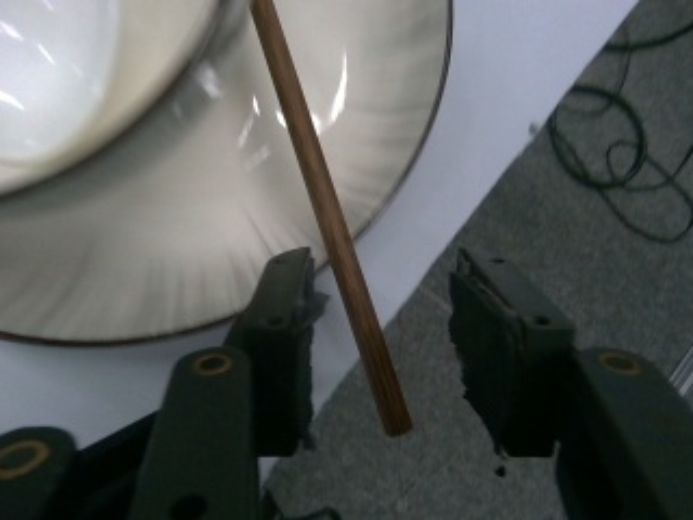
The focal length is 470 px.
* **distance between point (x=224, y=375) and the chopstick at pixel (x=323, y=204) (millimetres):** 43
* **greater camera distance (the chopstick at pixel (x=323, y=204), point (x=455, y=174)):** point (x=455, y=174)
* **depth to point (x=9, y=152) (millimetres):** 126
